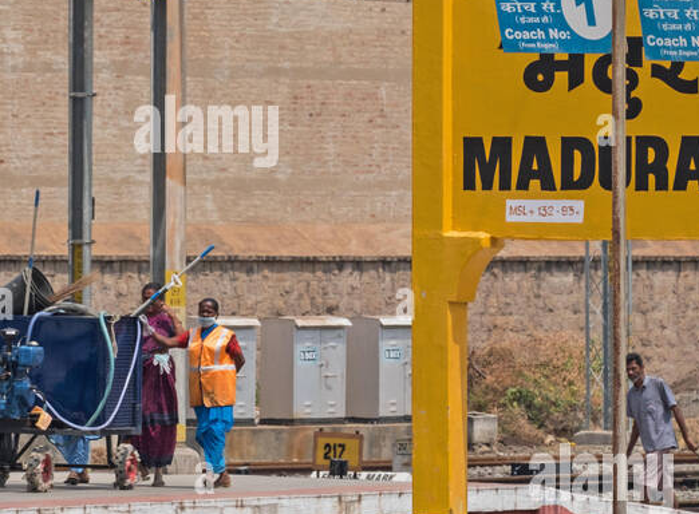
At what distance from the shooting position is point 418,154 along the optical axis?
18.1 meters

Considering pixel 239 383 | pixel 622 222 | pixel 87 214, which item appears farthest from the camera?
pixel 239 383

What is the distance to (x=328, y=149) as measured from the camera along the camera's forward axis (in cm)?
4995

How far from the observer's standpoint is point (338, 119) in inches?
1969

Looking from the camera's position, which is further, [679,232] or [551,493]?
[551,493]

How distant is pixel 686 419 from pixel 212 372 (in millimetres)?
23082

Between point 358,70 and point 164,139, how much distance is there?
64.8 ft

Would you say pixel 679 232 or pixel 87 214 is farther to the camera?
pixel 87 214

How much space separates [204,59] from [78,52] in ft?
57.7

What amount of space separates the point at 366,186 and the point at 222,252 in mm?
4692

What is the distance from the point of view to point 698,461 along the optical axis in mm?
38351

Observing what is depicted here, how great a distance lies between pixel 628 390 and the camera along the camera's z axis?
98.2 ft

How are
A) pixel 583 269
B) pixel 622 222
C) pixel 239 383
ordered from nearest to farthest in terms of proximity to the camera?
pixel 622 222
pixel 239 383
pixel 583 269

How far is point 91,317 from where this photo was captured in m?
26.0

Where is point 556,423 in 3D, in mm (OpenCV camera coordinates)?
(3200, 2581, 46553)

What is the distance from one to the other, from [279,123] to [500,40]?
3179 cm

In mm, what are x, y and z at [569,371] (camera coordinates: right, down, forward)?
(3472, 1805, 47426)

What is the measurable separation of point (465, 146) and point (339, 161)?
31805 mm

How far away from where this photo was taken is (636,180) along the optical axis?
59.2 feet

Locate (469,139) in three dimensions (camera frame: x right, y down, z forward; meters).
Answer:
(0.73, -0.72, 18.30)

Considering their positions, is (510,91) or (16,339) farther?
(16,339)

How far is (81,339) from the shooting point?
1028 inches

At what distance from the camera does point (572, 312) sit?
48.9 meters
